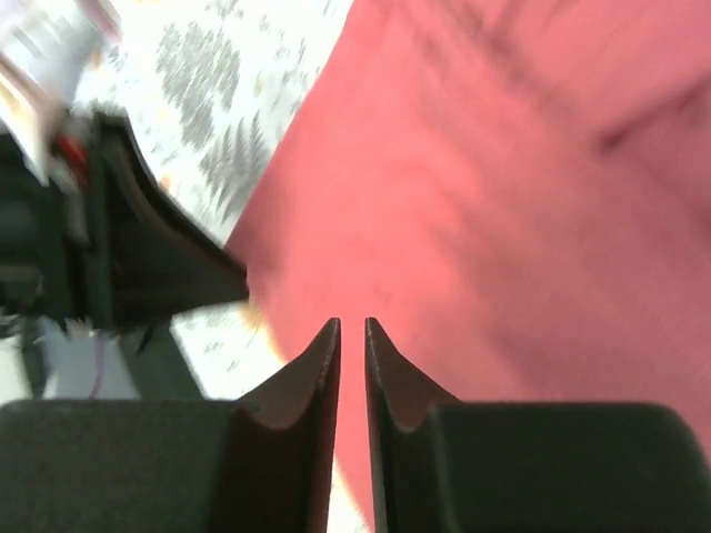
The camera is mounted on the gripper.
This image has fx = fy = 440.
Question: The point at 216,229 is how far from the point at 209,154?
(A) 0.104 m
(B) 0.063 m
(C) 0.171 m
(D) 0.282 m
Answer: (B) 0.063 m

Question: Tell me the distance from the viewpoint to the shirt at 500,200.
(A) 0.197 m
(B) 0.094 m
Answer: (A) 0.197 m

Question: What is the distance between the camera and the point at 491,185?
(A) 0.045 m
(B) 0.021 m
(C) 0.198 m
(D) 0.095 m
Answer: (C) 0.198 m

